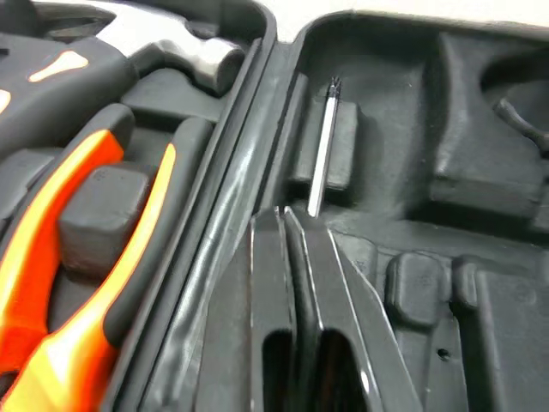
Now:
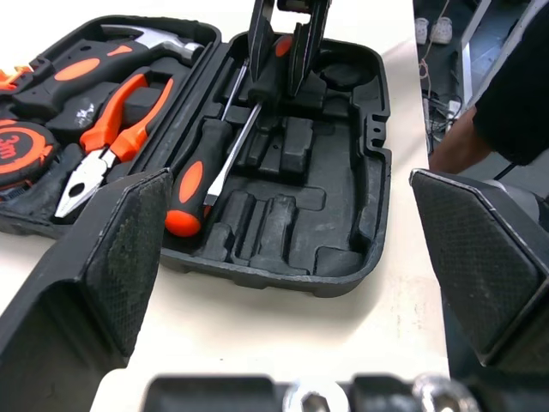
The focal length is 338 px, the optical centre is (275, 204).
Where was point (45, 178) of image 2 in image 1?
out of view
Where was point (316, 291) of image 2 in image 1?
out of view
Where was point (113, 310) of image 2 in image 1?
on the gripper
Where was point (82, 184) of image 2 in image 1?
out of view
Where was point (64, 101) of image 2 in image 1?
out of view
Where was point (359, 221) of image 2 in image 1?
out of view
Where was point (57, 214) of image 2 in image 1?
out of view
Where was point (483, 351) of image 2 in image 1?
on the gripper
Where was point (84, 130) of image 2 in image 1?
out of view
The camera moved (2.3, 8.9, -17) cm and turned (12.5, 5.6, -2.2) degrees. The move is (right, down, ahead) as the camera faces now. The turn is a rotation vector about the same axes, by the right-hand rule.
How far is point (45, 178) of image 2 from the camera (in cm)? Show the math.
Same point in image 1: out of view, so can't triangulate
Depth ≈ 21.3 cm
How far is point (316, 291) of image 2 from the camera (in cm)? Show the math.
Same point in image 1: out of view, so can't triangulate
Depth ≈ 18.5 cm
